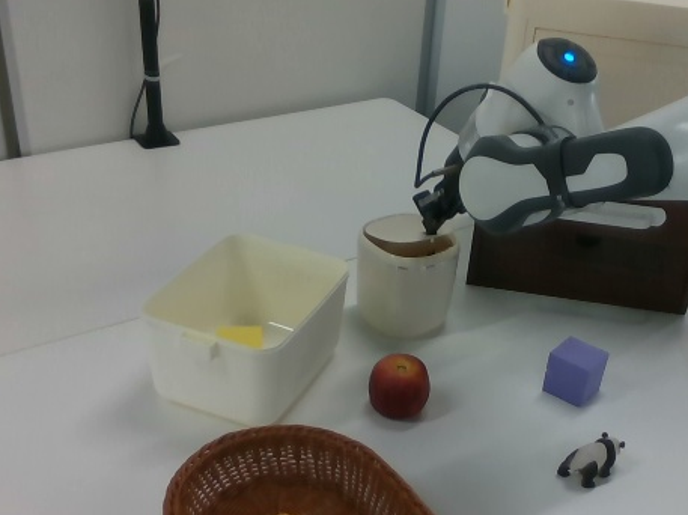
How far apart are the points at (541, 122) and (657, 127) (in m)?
0.211
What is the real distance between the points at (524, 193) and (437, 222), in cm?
34.1
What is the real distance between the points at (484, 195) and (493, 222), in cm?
3.1
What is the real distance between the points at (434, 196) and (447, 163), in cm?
4.7
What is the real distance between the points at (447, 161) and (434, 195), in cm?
4.6
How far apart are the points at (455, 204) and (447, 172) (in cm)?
5.0
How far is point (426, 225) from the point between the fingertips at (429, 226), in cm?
2.2
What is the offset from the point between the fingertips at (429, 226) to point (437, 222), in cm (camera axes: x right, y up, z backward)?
0.9, 0.3, 3.1
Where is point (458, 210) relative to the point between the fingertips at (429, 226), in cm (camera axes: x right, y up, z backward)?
3.6, 1.5, 5.8
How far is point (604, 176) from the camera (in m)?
0.818
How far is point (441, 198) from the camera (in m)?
1.141
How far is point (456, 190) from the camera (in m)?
1.122
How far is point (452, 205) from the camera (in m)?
1.164
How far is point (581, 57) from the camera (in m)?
0.960
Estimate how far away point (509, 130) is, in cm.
100.2
